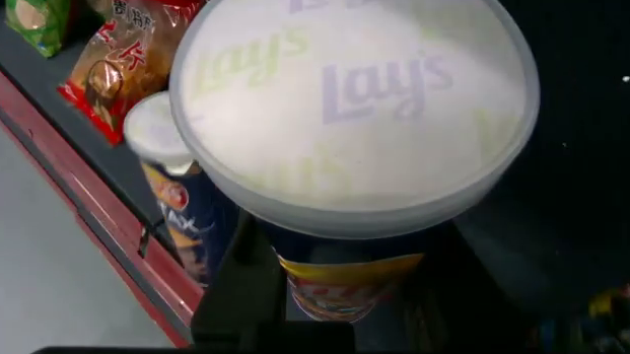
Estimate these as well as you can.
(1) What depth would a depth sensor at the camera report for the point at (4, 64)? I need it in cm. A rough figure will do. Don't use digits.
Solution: fifty-nine centimetres
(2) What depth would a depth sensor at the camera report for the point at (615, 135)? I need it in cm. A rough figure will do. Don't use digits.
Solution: thirty centimetres
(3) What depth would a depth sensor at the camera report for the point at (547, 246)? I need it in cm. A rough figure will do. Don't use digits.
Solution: forty centimetres
